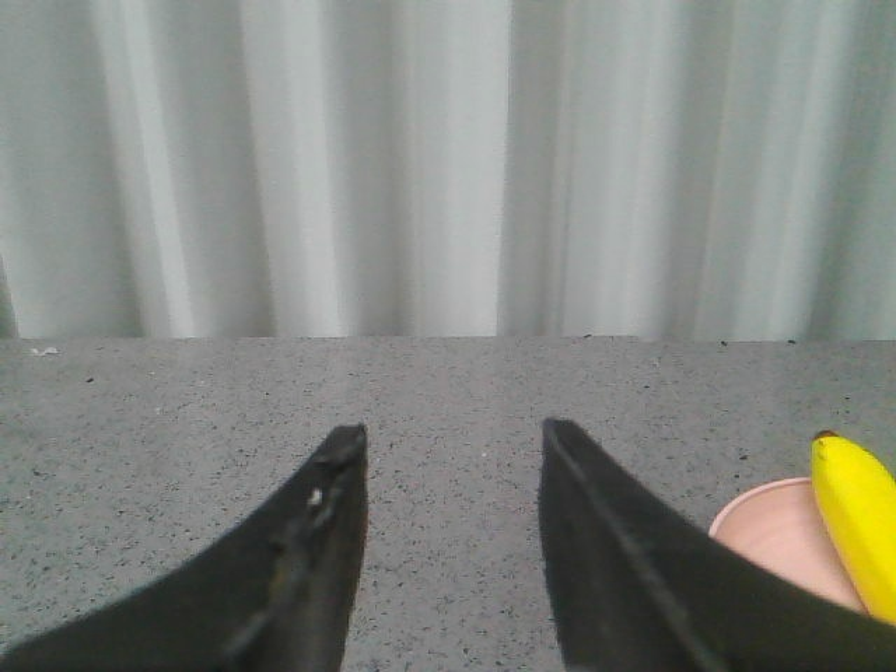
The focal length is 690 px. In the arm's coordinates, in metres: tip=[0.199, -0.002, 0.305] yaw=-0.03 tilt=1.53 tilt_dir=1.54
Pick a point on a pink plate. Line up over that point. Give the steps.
Pink plate: pixel (773, 524)
Going straight down, the gripper lands: below the picture
Gap right in the picture ≈ 0.197 m
Gap up in the picture ≈ 0.221 m
Picture right, in the arm's axes = (cos(yaw), sin(yaw)) = (cos(-0.03), sin(-0.03)) = (1.000, -0.030)
Picture up, in the arm's axes = (-sin(yaw), cos(yaw)) = (0.030, 1.000)
Move = gap right · picture right + gap up · picture up = 0.197 · (1.000, -0.030) + 0.221 · (0.030, 1.000) = (0.204, 0.215) m
New position = tip + move = (0.199, -0.002) + (0.204, 0.215) = (0.403, 0.213) m
Distance to move = √(0.204² + 0.215²) = 0.296 m
Lined up before moving (within 0.02 m)? 0.296 ≥ 0.02, so no
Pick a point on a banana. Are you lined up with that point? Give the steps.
Banana: pixel (854, 486)
Going straight down, the gripper lands: below the picture
Gap right in the picture ≈ 0.218 m
Gap up in the picture ≈ 0.197 m
Picture right, in the arm's axes = (cos(yaw), sin(yaw)) = (cos(-0.03), sin(-0.03)) = (1.000, -0.030)
Picture up, in the arm's axes = (-sin(yaw), cos(yaw)) = (0.030, 1.000)
Move = gap right · picture right + gap up · picture up = 0.218 · (1.000, -0.030) + 0.197 · (0.030, 1.000) = (0.224, 0.190) m
New position = tip + move = (0.199, -0.002) + (0.224, 0.190) = (0.423, 0.188) m
Distance to move = √(0.224² + 0.190²) = 0.294 m
Lined up (within 0.02 m)? 0.294 ≥ 0.02, so no
